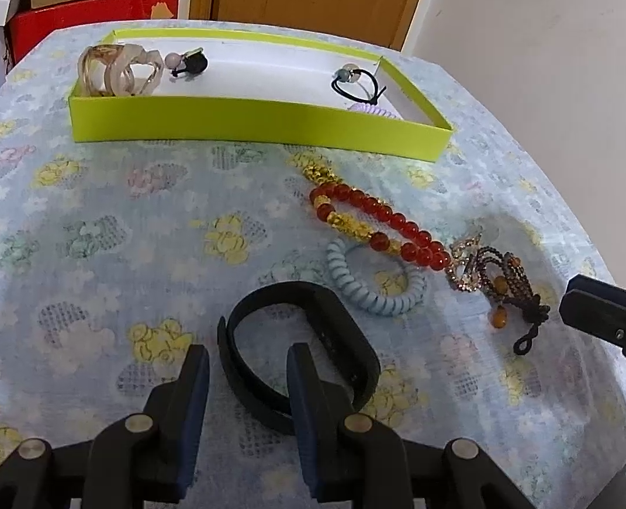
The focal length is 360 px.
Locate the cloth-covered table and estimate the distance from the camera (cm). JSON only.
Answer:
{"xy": [47, 222], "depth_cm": 14.5}

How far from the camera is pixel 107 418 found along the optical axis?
0.104 m

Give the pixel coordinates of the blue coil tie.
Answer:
[369, 293]

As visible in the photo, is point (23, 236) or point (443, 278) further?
point (443, 278)

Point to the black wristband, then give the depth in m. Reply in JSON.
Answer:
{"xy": [345, 328], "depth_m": 0.146}

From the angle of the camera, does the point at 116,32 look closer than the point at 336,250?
No

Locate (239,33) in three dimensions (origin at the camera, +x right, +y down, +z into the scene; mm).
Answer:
(-61, -213, 294)

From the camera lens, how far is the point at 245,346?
14.0cm

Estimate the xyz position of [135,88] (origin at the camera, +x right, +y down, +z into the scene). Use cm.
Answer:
(-12.1, -12.1, 21.4)

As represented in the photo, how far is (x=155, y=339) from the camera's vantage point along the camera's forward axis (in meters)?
0.129

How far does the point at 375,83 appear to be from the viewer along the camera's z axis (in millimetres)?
322

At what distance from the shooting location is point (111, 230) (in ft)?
0.505

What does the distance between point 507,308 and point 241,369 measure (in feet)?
0.552

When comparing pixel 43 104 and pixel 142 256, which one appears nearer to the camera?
pixel 142 256

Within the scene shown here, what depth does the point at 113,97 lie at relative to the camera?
17.2 centimetres

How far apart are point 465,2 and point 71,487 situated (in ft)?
5.316

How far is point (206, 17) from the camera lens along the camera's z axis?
84.4cm

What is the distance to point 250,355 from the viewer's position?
138 millimetres

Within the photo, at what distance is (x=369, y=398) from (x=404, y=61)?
500 millimetres

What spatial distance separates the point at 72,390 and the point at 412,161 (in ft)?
0.886

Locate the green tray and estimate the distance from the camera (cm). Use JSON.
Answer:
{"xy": [252, 120], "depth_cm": 21.4}
